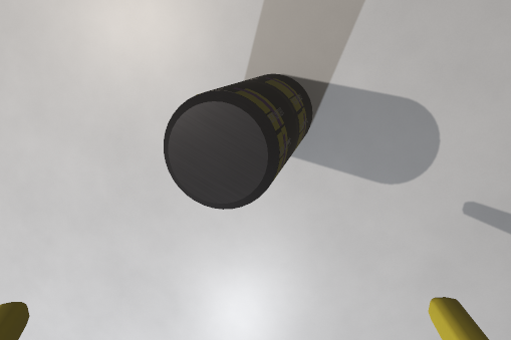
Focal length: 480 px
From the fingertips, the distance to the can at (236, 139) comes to 0.09m.
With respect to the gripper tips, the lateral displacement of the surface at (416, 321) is 0.13m right.
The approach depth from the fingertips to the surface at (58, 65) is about 0.27m.
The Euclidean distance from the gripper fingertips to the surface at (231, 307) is 0.27m.
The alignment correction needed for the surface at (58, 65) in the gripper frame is 0.13m left and 0.01m up.
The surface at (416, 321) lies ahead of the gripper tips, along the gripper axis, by 0.17m.
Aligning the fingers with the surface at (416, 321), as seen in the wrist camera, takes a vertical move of 0.15m down.
